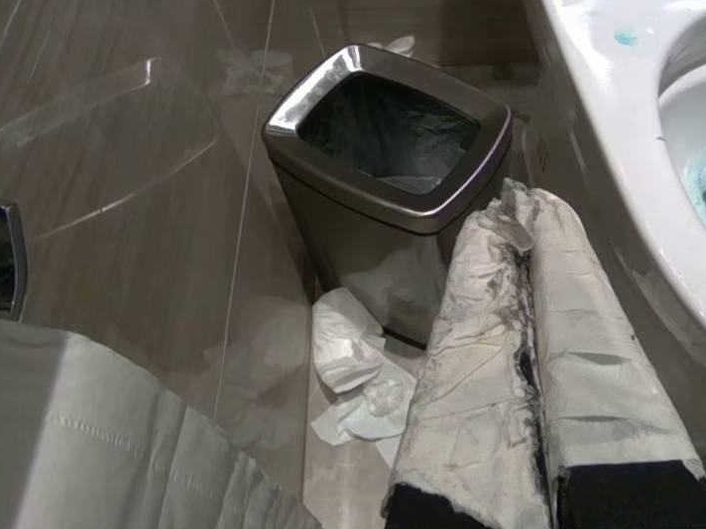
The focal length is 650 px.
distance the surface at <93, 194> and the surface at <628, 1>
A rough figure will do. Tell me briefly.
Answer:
Close to 45cm.
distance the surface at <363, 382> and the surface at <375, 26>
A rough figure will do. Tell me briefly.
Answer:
Close to 62cm.
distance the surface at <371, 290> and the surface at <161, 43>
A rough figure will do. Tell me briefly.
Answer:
Close to 39cm.
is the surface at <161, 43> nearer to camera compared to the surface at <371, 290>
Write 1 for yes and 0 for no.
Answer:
1
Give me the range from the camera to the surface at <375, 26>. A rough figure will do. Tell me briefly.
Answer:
Approximately 109cm.
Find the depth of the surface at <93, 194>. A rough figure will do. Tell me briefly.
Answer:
Somewhere near 37cm.
